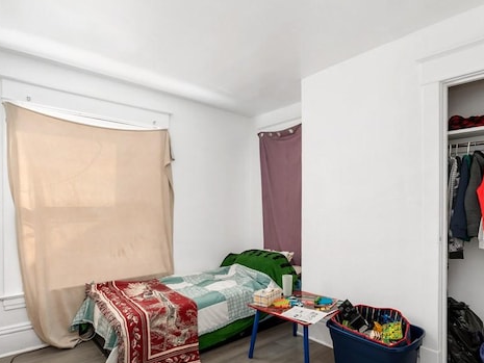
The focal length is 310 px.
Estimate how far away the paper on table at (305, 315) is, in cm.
223.6
